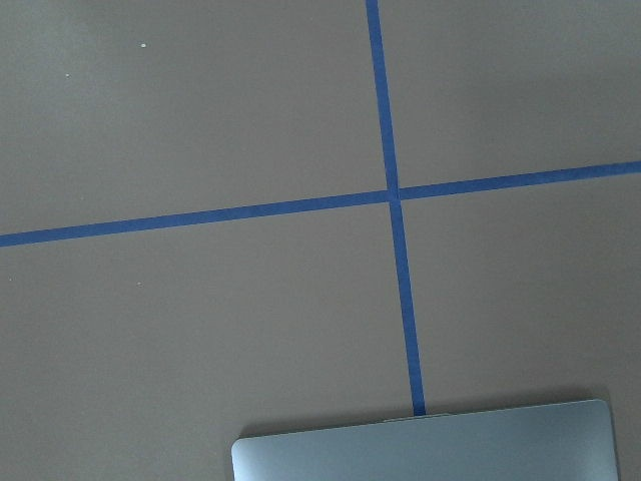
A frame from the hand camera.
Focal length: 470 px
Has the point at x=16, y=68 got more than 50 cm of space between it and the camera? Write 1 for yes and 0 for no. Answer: 0
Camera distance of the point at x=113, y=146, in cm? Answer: Approximately 39.2 cm.
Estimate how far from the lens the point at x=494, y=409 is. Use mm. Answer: Approximately 373 mm.
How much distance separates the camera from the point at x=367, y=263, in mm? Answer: Maybe 382 mm.
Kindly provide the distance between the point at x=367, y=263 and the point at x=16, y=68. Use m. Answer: 0.342 m or so.
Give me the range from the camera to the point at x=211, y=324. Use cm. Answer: Its depth is about 38.6 cm.
